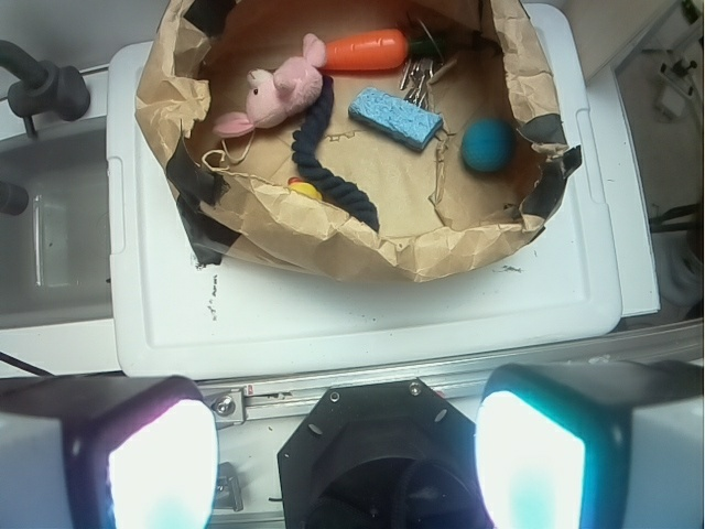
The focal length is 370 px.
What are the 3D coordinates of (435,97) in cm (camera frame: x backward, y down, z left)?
(-29.3, -14.1, -8.3)

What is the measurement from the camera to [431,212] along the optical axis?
11.47 inches

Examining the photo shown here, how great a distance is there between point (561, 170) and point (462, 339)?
0.469 feet

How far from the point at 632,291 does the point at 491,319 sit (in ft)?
0.40

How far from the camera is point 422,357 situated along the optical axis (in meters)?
0.28

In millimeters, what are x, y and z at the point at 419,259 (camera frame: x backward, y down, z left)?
(-191, -5, -44)

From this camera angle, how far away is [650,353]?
10.93 inches

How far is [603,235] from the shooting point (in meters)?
0.28

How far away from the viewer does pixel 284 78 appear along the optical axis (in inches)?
10.12

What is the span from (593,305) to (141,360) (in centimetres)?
36.2

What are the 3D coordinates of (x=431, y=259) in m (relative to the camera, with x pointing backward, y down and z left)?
(-0.191, -0.005, -0.051)

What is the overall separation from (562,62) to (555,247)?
160mm

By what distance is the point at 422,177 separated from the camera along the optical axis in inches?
11.59

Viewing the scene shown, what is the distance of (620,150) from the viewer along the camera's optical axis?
0.938 feet

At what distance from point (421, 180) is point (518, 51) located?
0.12m

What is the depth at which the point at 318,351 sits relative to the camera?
0.920 ft

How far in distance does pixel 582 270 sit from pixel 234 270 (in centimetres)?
27.8

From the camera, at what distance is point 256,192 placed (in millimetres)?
189
